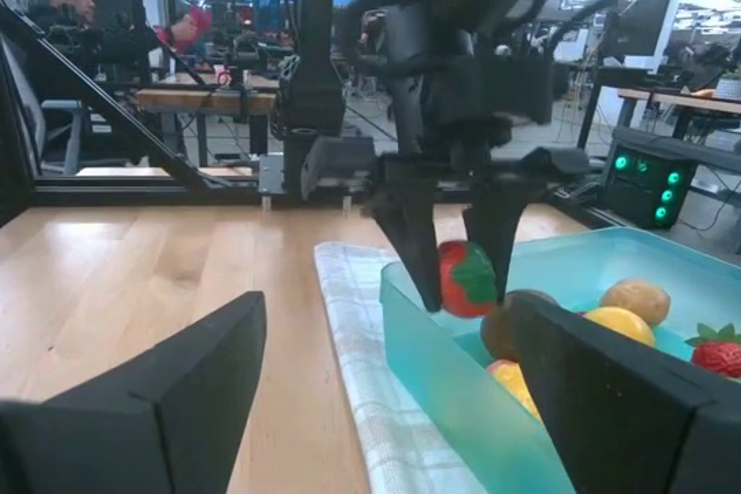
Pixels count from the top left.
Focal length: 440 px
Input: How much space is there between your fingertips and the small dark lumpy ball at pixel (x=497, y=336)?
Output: about 20.0 cm
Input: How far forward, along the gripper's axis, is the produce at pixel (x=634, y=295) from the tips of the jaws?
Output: about 20.4 cm
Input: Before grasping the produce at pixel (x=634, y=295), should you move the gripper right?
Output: yep
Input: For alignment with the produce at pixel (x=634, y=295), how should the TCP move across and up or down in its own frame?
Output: right 21.2 cm, down 10.0 cm
